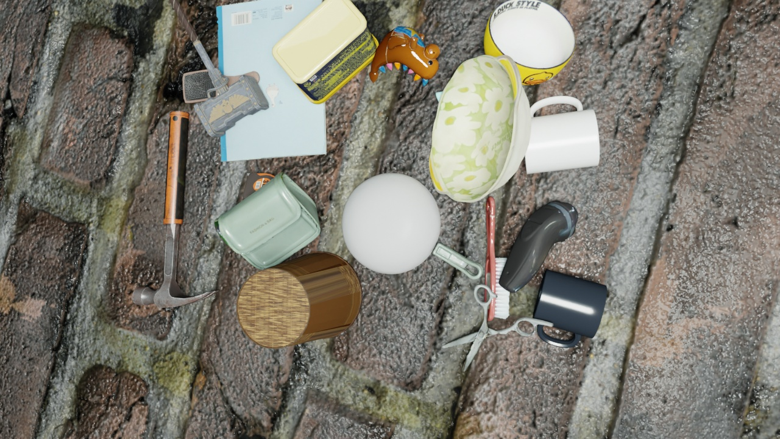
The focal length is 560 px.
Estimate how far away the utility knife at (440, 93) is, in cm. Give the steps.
Opposite edges: (435, 96), (537, 84)
Real size across the line of sight ≈ 14.6 cm
Size in pixels = sqrt((537 - 435)^2 + (96 - 84)^2) = 103 px
Distance from the camera = focal length * real size / size in pixels = 560 * 14.6 / 103 = 79.4 cm
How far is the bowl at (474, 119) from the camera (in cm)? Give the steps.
Opposite edges: (490, 55), (472, 202)
Real size across the line of sight ≈ 19.4 cm
Size in pixels = sqrt((490 - 472)^2 + (202 - 55)^2) = 148 px
Distance from the camera = focal length * real size / size in pixels = 560 * 19.4 / 148 = 73.4 cm
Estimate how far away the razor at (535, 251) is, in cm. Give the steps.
Opposite edges: (571, 204), (499, 283)
Real size across the line of sight ≈ 14.3 cm
Size in pixels = sqrt((571 - 499)^2 + (283 - 204)^2) = 107 px
Distance from the camera = focal length * real size / size in pixels = 560 * 14.3 / 107 = 74.8 cm
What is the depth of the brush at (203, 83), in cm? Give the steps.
Opposite edges: (182, 89), (259, 77)
Real size across the line of sight ≈ 12.3 cm
Size in pixels = sqrt((259 - 182)^2 + (89 - 77)^2) = 78 px
Distance from the camera = focal length * real size / size in pixels = 560 * 12.3 / 78 = 88.3 cm
